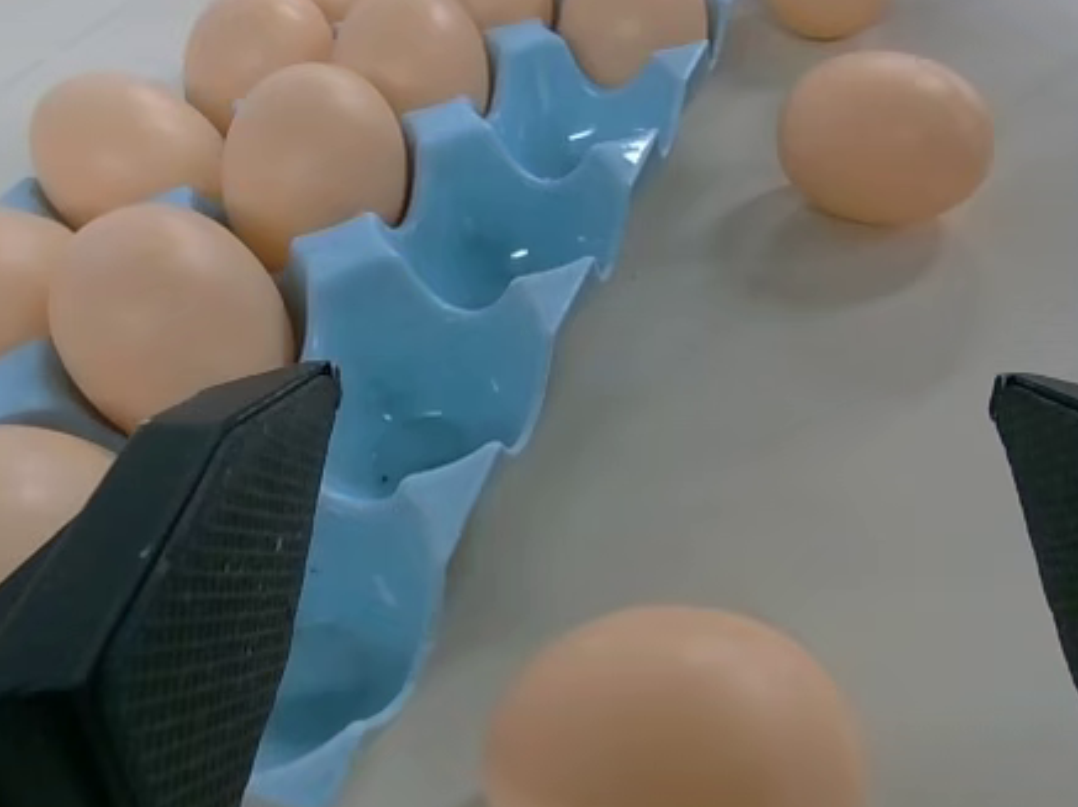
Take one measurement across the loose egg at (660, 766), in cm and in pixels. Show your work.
Real size ≈ 4.7 cm
Opposite edges: (484, 766), (862, 766)
Size in the image = 862 - 484 = 378 px
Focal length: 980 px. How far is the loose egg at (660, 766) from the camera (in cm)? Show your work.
Distance from the camera = focal length × real size / size in the image = 980 × 4.7 / 378 = 12.2 cm
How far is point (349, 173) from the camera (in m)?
0.20
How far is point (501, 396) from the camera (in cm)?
18.1
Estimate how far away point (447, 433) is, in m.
0.19
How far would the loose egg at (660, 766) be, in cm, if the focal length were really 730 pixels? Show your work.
Distance from the camera = focal length × real size / size in the image = 730 × 4.7 / 378 = 9.1 cm
